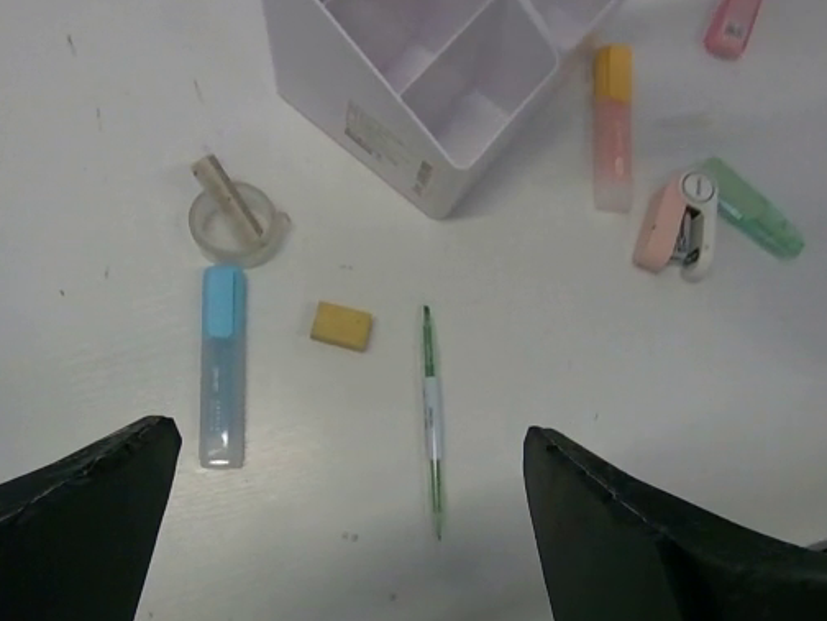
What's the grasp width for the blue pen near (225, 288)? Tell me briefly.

The width of the blue pen near (225, 288) is 24 mm.

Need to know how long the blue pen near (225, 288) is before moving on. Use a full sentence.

In the real world, the longest dimension of the blue pen near (225, 288) is about 114 mm.

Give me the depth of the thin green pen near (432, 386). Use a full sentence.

The camera is separated from the thin green pen near (432, 386) by 382 mm.

